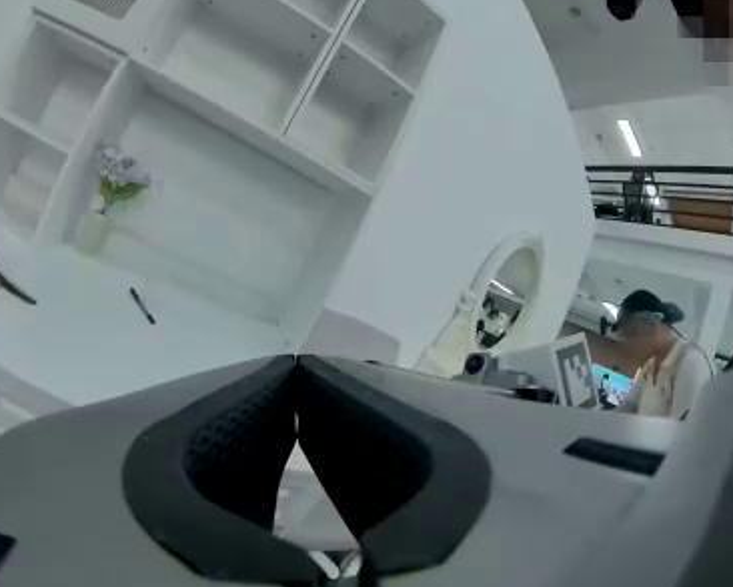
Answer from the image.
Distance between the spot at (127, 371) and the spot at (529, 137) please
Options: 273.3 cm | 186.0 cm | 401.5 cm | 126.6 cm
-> 186.0 cm
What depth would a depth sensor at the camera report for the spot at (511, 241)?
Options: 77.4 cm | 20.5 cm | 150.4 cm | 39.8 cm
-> 150.4 cm
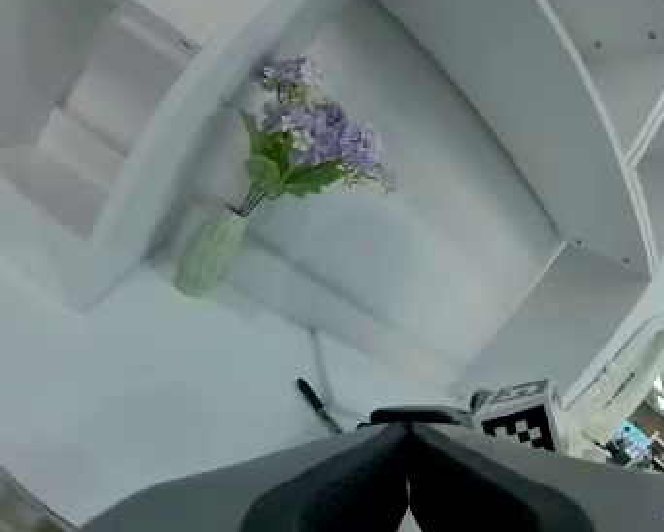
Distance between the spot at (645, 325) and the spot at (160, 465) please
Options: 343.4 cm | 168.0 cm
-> 168.0 cm
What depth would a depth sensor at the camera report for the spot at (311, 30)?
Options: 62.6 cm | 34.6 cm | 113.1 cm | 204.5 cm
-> 34.6 cm
